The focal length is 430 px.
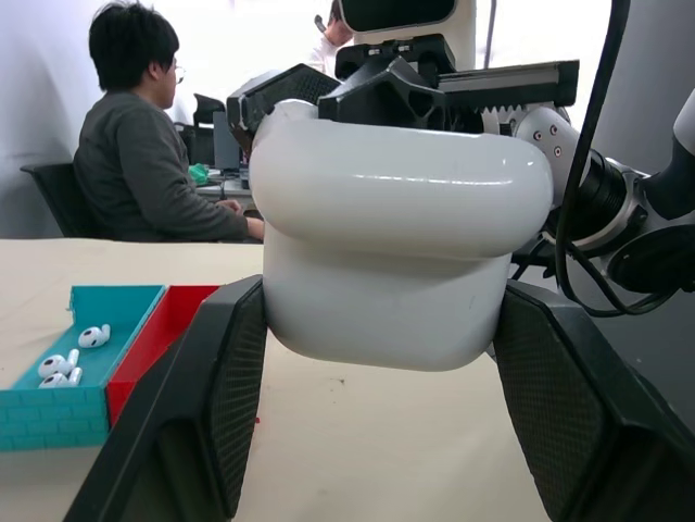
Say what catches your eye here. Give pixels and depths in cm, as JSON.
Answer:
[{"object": "person", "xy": [140, 163], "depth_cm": 93.8}]

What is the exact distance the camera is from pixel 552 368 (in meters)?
0.069

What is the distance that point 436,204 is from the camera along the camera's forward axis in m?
0.071

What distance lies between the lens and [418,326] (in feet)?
0.277

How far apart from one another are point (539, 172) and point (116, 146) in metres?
1.072

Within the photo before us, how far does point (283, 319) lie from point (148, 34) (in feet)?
4.319

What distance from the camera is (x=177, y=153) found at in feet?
3.321

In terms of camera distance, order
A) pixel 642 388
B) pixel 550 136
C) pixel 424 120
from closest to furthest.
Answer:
pixel 642 388 < pixel 424 120 < pixel 550 136

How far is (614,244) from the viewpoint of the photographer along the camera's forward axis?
11.19 inches

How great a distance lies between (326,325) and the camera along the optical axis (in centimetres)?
8.7

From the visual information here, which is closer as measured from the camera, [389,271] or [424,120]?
[389,271]

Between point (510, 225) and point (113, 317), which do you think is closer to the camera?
point (510, 225)

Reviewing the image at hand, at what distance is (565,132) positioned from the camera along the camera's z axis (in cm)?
24.8

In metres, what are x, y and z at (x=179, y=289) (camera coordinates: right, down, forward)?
(-0.149, 0.025, 0.387)

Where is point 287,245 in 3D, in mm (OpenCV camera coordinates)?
(-12, -3, 85)

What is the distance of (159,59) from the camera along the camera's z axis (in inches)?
45.82

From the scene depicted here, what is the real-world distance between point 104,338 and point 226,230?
698 mm
